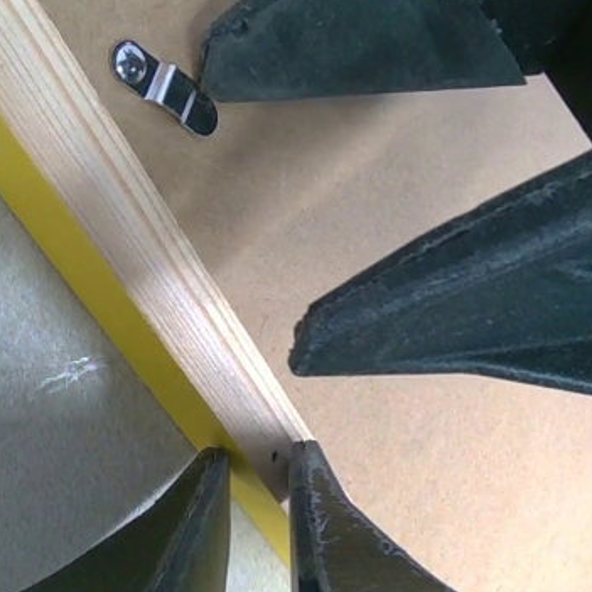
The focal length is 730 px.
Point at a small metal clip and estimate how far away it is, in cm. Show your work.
Position in the image: (152, 76)
Endpoints: (115, 51), (217, 122)
Apparent size = sqrt((217 - 115)^2 + (122 - 51)^2) = 124 px
Physical size: about 2.3 cm
Depth = focal length * physical size / apparent size = 730 * 2.3 / 124 = 13.5 cm
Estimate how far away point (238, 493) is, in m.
0.157
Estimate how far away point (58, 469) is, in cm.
13.3
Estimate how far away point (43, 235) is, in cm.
12.0
